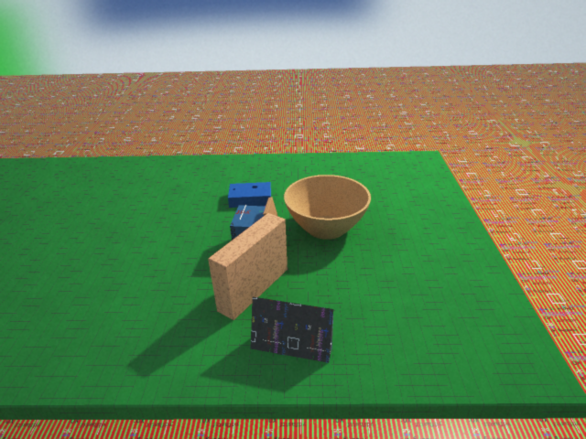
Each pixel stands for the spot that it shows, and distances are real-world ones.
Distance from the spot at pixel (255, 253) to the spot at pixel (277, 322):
10.6 cm
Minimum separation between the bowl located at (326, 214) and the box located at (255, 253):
6.1 cm
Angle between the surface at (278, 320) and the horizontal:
70°
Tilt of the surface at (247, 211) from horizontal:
0°
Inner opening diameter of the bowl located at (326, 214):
14.5 cm
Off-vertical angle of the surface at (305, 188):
22°
